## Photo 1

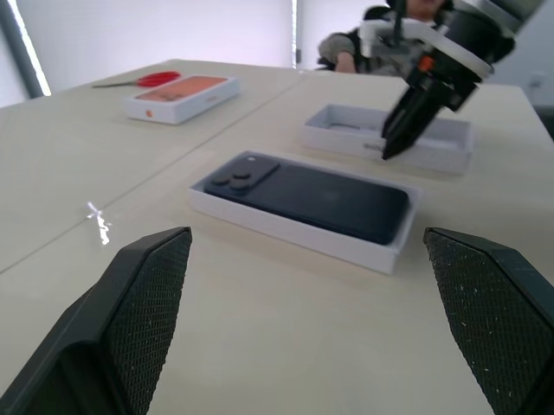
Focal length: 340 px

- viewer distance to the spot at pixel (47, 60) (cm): 87.1
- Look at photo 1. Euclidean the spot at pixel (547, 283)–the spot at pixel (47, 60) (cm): 110.8
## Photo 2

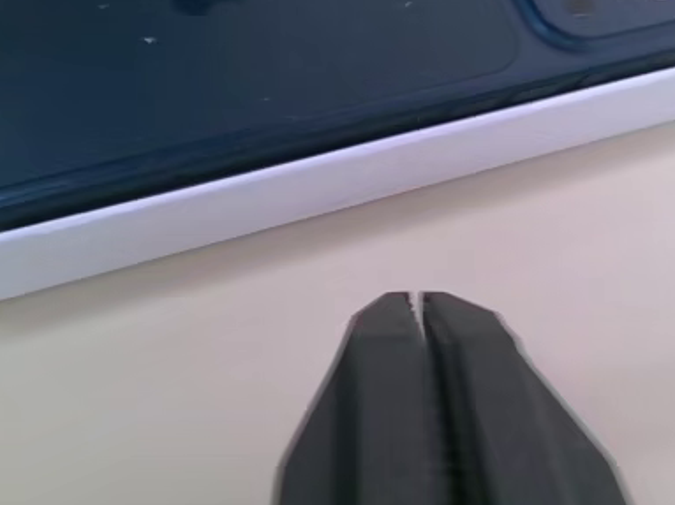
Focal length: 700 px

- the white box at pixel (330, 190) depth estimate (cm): 14.2
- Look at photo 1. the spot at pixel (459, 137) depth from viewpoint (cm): 38.5
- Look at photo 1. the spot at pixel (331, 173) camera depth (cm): 29.3
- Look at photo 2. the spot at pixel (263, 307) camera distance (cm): 13.8
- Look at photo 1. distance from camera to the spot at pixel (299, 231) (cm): 24.0
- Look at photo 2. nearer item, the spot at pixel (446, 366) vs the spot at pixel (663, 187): spot at pixel (446, 366)
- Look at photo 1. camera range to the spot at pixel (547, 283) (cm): 6.6
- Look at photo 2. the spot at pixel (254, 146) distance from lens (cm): 13.2
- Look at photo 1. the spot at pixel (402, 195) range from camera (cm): 26.3
